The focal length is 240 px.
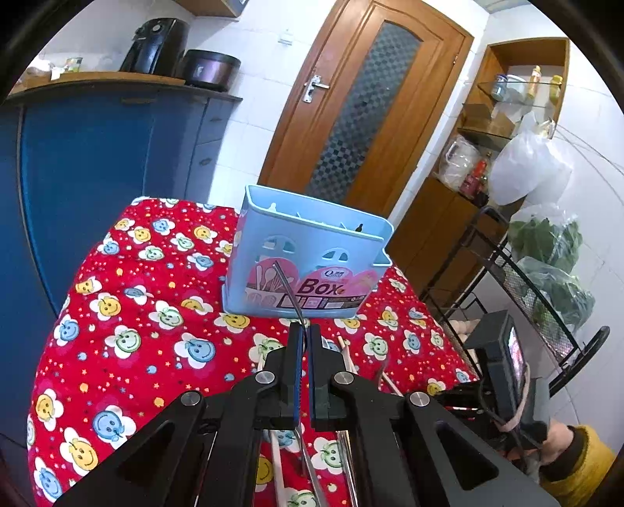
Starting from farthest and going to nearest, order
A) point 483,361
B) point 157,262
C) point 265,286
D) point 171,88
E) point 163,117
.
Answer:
point 163,117 > point 171,88 > point 157,262 > point 265,286 > point 483,361

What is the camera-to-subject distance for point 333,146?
1269 millimetres

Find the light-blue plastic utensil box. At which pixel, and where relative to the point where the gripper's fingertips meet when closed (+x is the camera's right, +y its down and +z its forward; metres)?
(307, 250), offset (0.001, -0.051, 0.099)

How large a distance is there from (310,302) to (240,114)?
4.388ft

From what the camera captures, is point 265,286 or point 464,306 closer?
point 265,286

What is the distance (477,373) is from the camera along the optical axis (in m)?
0.364

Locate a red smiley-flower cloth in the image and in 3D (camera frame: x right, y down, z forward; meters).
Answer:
(137, 312), at (-0.179, 0.047, 0.205)

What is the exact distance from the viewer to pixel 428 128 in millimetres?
1161

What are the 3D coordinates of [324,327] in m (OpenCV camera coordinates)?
(0.022, 0.074, 0.292)

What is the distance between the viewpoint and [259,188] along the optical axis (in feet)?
0.781

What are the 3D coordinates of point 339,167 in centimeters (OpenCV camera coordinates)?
(19.0, -59.5, 134.7)

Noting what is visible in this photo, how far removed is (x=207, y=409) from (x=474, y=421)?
0.681 feet

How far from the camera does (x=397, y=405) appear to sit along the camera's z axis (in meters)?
0.066

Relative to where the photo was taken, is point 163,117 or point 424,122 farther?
point 424,122

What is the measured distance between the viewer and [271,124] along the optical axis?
1.207 metres

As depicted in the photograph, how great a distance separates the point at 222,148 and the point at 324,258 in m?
1.362

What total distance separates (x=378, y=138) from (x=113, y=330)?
1.466 meters

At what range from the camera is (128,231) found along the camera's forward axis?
0.984 feet

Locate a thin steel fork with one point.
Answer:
(288,288)

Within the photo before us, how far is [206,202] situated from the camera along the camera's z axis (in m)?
1.468
